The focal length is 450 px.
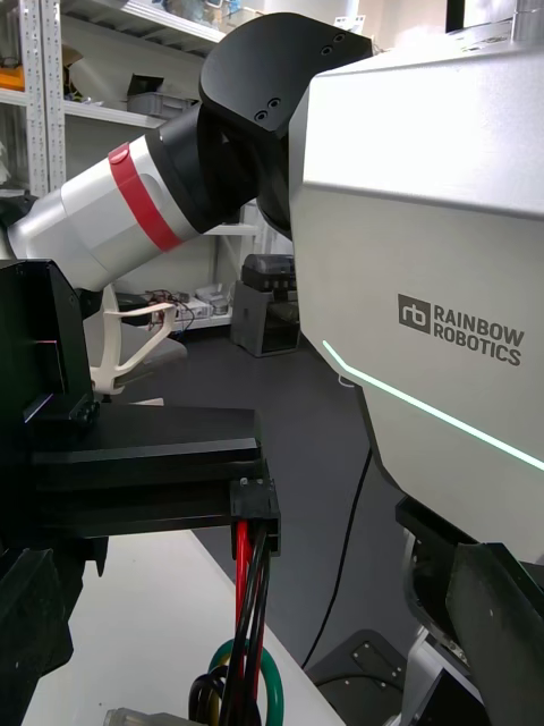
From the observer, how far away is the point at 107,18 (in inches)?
97.89

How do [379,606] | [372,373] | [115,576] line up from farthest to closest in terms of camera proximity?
[379,606], [115,576], [372,373]

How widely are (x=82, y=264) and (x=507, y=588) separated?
14.43 inches

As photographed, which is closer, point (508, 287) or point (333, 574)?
point (508, 287)

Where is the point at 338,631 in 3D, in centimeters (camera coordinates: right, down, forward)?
(22.6, 87.3, 142.3)

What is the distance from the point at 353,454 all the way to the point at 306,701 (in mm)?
2000

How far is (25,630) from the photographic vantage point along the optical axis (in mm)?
91

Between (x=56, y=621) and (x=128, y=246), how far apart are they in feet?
1.010

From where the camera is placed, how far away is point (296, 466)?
7.263 ft

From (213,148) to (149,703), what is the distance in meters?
0.488

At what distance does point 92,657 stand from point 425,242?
48.9 centimetres

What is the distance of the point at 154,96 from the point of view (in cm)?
268.8

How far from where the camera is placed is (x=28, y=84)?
7.413 ft

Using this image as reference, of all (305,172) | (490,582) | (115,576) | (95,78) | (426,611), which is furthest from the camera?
(95,78)

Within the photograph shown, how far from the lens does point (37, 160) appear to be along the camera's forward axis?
2408mm

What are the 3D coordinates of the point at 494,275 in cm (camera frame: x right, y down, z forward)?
(8.3, -3.2, 16.2)

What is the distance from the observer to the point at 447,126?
0.173 metres

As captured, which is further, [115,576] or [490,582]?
[115,576]

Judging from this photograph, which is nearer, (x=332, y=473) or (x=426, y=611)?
(x=426, y=611)

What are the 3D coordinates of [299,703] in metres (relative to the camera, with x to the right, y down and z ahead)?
(0.030, 0.325, 0.416)

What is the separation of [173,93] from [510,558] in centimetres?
346.0

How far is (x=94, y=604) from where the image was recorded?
19.17 inches

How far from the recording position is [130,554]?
1.824 ft
